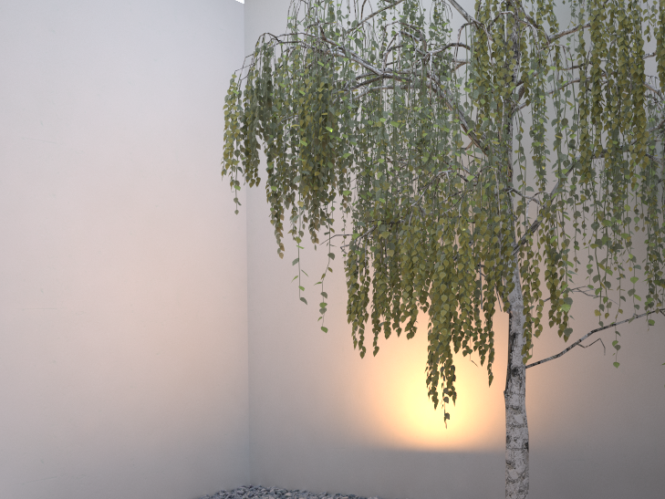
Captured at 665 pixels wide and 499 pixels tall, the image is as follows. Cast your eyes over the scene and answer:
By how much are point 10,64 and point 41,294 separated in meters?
1.17

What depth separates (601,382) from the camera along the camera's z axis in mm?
3525

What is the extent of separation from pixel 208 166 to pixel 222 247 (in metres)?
0.52

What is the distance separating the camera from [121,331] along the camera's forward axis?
15.3 ft

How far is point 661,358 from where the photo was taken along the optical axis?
3325mm

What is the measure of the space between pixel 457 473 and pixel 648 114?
210 centimetres

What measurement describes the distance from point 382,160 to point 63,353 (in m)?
2.52

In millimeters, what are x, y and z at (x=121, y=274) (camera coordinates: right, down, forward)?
(-1164, 153, 4711)

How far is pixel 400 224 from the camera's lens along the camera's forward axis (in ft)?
9.63

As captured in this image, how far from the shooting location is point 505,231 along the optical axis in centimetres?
226

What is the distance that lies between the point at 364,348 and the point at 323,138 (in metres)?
0.75

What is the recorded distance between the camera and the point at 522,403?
10.6ft

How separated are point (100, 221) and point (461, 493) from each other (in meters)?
2.52

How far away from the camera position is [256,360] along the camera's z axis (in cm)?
522

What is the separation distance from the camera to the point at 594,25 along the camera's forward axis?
246 centimetres

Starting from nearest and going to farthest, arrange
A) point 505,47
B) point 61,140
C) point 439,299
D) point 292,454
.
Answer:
1. point 439,299
2. point 505,47
3. point 61,140
4. point 292,454

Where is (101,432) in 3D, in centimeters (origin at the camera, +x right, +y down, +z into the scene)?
(-123, 102, 452)

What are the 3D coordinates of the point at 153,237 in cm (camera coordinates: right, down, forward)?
(-103, -6, 488)

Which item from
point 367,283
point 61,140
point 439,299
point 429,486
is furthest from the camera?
point 61,140

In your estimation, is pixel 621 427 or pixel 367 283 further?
pixel 621 427

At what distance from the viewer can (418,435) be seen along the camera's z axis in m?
4.26

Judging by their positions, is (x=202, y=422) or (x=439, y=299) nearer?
(x=439, y=299)

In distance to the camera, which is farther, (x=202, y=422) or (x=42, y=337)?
(x=202, y=422)
